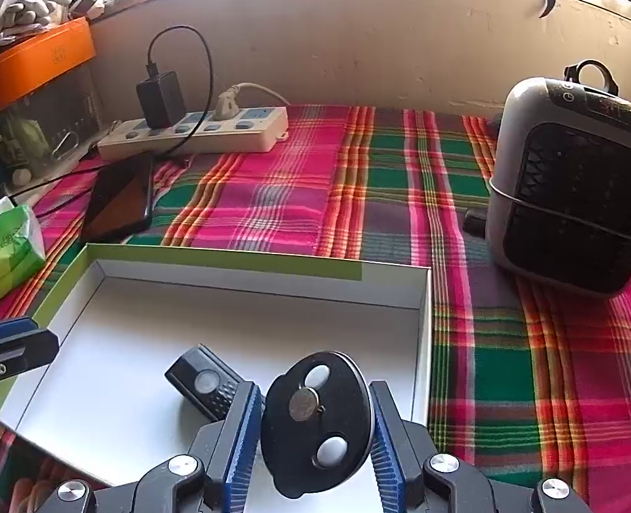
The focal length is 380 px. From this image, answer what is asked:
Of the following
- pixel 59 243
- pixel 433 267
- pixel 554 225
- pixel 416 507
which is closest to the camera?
pixel 416 507

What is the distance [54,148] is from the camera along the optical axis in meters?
0.477

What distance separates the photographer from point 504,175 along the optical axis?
19.9 cm

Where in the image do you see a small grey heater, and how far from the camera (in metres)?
(581, 187), 0.171 metres

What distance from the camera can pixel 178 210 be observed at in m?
0.324

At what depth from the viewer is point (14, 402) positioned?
172 mm

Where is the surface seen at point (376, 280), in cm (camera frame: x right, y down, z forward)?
(3.4, 1.3, 21.1)

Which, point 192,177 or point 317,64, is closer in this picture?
point 192,177

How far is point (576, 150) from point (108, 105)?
678 mm

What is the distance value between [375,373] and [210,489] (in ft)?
0.444

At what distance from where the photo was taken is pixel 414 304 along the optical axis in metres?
0.217

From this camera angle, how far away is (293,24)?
0.448 meters

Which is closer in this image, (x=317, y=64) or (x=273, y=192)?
(x=273, y=192)

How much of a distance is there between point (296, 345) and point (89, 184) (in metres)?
0.362

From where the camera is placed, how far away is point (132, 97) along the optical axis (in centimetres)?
55.1

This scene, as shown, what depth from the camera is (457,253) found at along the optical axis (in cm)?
25.5

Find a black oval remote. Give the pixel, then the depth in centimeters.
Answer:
(317, 423), 10.4 centimeters

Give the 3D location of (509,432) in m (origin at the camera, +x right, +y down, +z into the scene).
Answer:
(0.100, 0.087, 0.159)

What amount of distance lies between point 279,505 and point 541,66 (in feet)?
1.809
